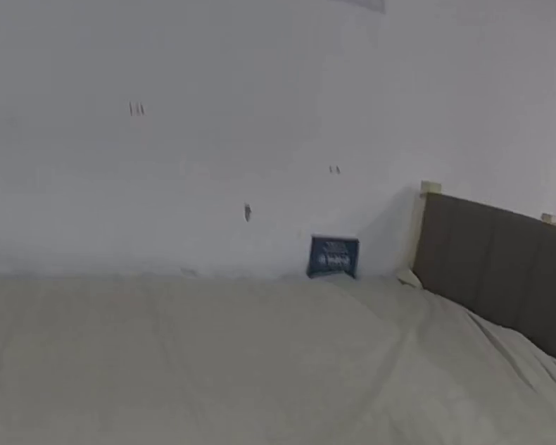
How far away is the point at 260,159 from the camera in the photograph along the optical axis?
1.198 metres

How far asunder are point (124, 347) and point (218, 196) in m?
0.644

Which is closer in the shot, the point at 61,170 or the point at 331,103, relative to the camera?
the point at 61,170

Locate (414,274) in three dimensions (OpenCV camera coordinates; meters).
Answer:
(0.459, 0.152, 1.314)

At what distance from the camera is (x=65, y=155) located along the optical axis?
100.1 centimetres

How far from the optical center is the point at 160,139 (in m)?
1.087

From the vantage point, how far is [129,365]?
21.46 inches

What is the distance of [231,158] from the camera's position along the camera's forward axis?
1.168 m

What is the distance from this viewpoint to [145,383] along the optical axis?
1.662 feet

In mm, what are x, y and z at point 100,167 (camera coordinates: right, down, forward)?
(-479, -165, 1040)

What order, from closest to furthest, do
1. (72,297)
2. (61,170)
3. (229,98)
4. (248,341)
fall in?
(248,341) → (72,297) → (61,170) → (229,98)

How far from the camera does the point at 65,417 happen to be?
38.9 cm

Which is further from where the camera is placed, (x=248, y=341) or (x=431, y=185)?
(x=431, y=185)

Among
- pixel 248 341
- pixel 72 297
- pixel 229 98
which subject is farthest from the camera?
pixel 229 98

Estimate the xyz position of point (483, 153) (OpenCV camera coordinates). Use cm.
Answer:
(82.0, -28.9, 149.5)

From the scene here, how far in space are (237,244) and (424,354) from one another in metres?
0.652

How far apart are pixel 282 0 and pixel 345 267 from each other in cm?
86.5

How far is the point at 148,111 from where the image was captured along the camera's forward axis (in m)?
1.065

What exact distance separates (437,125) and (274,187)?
0.665 m

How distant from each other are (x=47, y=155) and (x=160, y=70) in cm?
39.7

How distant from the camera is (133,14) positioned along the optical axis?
100.7cm

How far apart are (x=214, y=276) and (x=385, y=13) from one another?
105.3 centimetres
